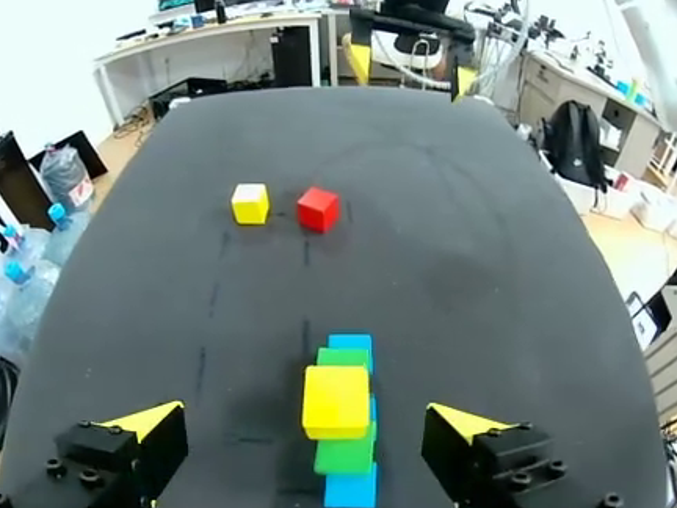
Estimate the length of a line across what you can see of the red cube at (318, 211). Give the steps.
Actual size ≈ 4.3 cm
Opposite edges: (318, 188), (318, 231)
Apparent size = 231 - 188 = 43 px
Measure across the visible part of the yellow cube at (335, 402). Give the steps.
Actual size ≈ 3.0 cm
Opposite edges: (303, 402), (369, 402)
Apparent size = 369 - 303 = 66 px
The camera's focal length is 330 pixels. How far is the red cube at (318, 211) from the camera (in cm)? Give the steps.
Distance from the camera = focal length × actual size / apparent size = 330 × 4.3 / 43 = 33.0 cm
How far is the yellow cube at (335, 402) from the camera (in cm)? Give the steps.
Distance from the camera = focal length × actual size / apparent size = 330 × 3.0 / 66 = 15.0 cm
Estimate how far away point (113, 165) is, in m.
1.915
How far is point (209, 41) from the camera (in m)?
2.287
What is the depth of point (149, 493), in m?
0.071
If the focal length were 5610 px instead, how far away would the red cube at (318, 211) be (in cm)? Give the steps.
Distance from the camera = focal length × actual size / apparent size = 5610 × 4.3 / 43 = 561.0 cm
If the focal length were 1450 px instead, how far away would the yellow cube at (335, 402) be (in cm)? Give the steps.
Distance from the camera = focal length × actual size / apparent size = 1450 × 3.0 / 66 = 65.9 cm
